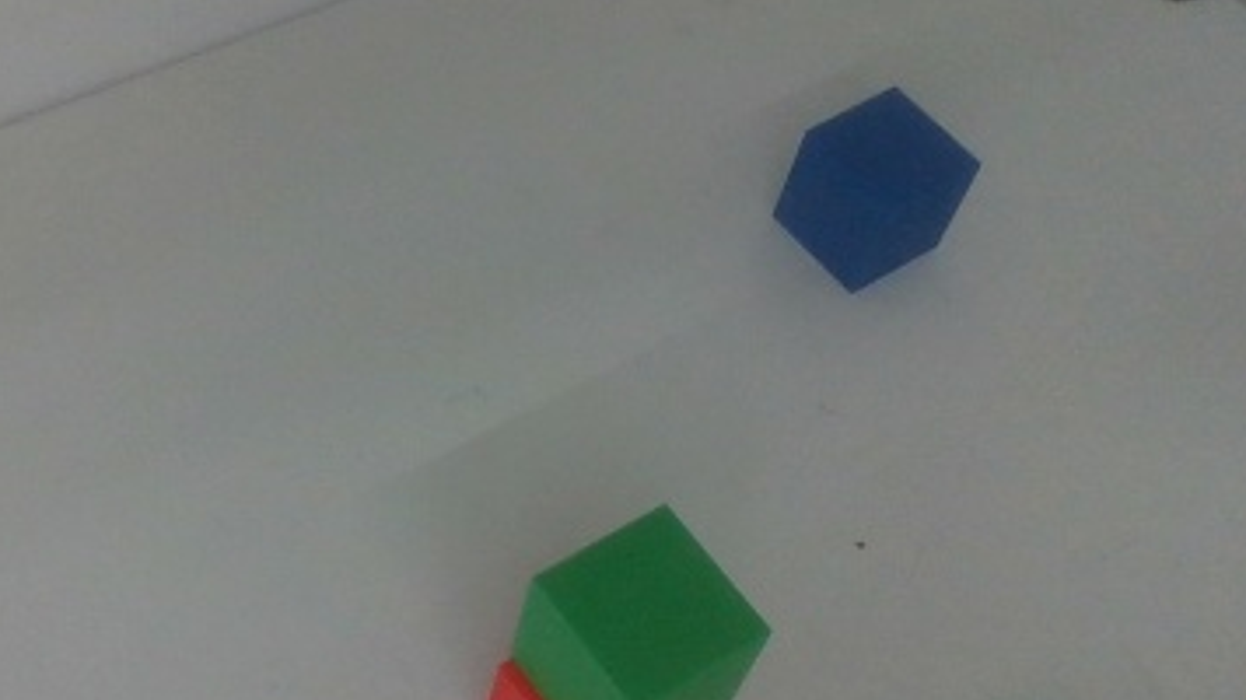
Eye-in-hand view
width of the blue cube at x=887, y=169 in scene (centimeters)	6.6
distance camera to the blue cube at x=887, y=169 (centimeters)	61.5
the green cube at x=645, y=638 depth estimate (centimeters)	42.9
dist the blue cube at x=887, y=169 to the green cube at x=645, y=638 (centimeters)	27.2
